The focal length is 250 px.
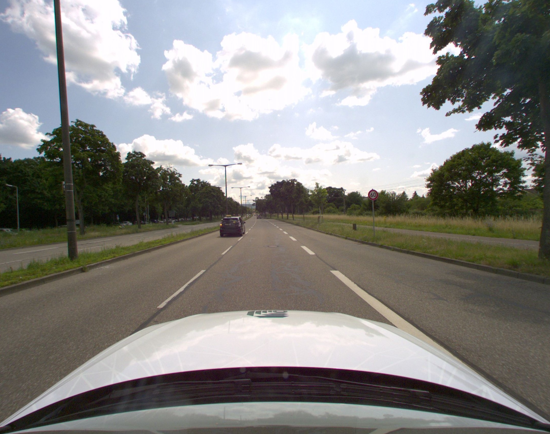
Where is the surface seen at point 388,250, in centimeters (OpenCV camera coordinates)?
(514, 149, 1154)

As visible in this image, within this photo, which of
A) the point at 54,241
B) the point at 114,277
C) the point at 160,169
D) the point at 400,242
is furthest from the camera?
the point at 160,169

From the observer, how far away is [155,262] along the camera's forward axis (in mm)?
8367

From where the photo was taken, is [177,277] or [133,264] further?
[133,264]

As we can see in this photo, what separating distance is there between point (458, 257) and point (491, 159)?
113ft

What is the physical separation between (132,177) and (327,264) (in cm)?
3470

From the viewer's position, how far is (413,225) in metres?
21.5

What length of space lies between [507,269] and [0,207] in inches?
2037

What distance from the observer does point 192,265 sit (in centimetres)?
789

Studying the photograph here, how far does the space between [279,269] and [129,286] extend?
3870mm

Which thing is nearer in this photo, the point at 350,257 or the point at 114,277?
the point at 114,277

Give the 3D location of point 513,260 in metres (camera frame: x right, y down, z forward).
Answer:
(6.62, 1.19, 7.21)

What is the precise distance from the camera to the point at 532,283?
599 cm

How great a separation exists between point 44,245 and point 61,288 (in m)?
18.7

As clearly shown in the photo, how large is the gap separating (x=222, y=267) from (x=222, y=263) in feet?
2.00

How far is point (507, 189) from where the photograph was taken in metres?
33.4

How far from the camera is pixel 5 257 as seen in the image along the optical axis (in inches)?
457

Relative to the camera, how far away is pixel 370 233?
51.6 feet

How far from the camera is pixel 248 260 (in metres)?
8.73

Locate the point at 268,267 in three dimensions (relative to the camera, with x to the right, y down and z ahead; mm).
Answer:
(-216, 1513, 7422)

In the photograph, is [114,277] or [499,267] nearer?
[114,277]

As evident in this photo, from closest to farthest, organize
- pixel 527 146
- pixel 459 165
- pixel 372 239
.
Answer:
pixel 527 146 < pixel 372 239 < pixel 459 165

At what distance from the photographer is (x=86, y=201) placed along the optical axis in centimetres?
2686
